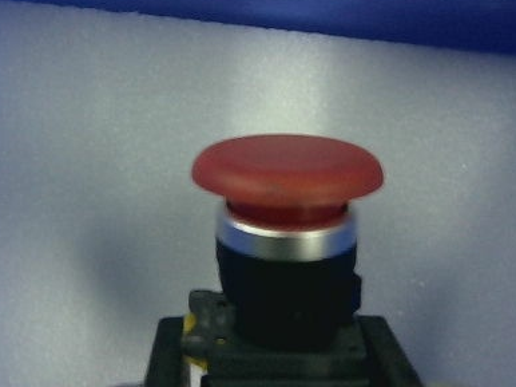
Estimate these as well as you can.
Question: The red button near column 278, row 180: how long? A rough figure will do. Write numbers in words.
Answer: Four centimetres

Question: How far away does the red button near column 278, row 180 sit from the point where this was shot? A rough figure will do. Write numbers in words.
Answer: Thirteen centimetres

